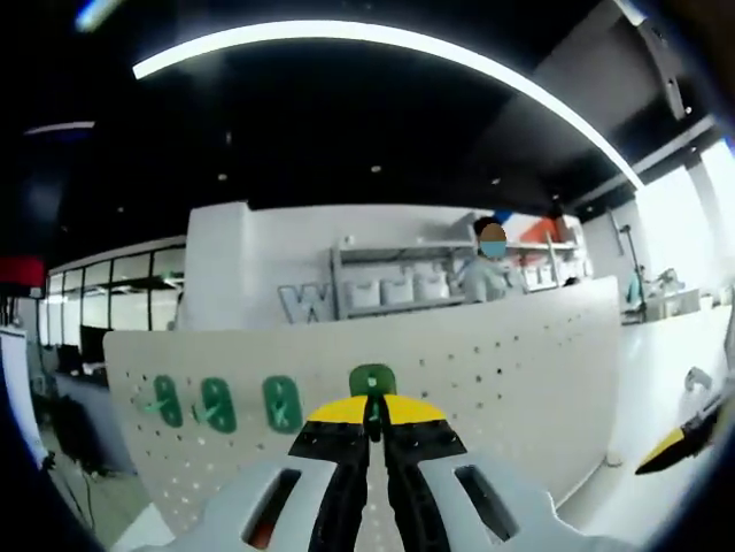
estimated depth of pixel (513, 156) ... 2.26 meters
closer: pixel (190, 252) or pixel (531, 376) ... pixel (531, 376)
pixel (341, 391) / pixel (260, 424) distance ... 0.07 meters
